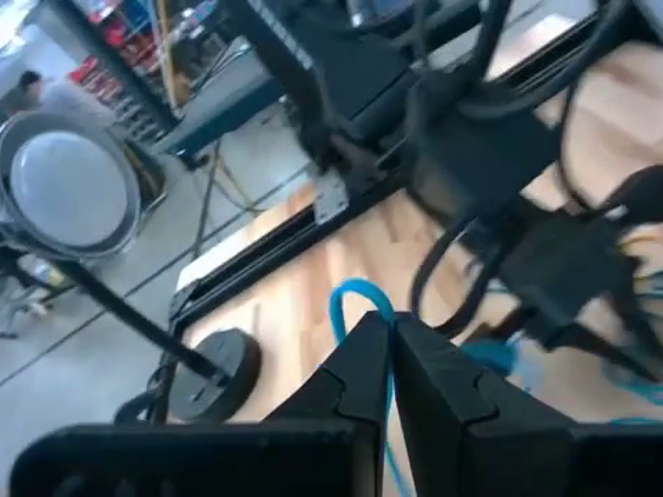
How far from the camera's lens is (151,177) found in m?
4.155

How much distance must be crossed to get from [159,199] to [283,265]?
13.054 feet

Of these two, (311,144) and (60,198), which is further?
(311,144)

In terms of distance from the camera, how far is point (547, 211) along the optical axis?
26.3 centimetres

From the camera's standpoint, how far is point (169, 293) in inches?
114.17

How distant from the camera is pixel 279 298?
0.603 m

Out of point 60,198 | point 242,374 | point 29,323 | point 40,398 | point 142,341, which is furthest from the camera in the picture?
point 29,323

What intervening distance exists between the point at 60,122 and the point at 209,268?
0.415 m

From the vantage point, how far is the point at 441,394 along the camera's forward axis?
0.066 m

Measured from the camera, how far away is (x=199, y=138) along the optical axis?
3.120 feet

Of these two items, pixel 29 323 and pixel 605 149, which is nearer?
pixel 605 149

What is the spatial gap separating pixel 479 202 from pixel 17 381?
4.114 meters

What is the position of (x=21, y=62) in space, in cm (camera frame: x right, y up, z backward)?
(-240.5, 144.2, -354.8)

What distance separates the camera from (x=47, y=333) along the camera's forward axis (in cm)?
362.4

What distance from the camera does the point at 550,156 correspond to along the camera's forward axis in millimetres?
210

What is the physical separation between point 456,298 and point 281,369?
216mm

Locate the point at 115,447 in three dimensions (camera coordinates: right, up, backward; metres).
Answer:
(-0.017, -0.016, -0.035)
